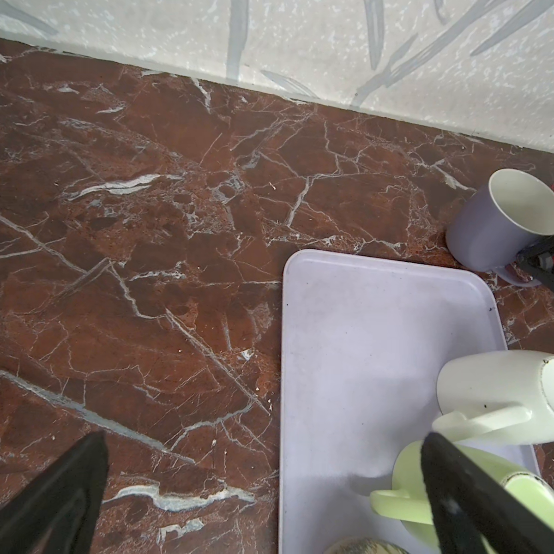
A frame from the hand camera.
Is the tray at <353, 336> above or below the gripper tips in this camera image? above
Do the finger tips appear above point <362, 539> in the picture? yes
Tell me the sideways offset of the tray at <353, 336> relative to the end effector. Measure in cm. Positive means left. -9.8
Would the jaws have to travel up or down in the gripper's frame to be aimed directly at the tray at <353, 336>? down
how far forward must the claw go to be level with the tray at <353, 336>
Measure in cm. 21.6
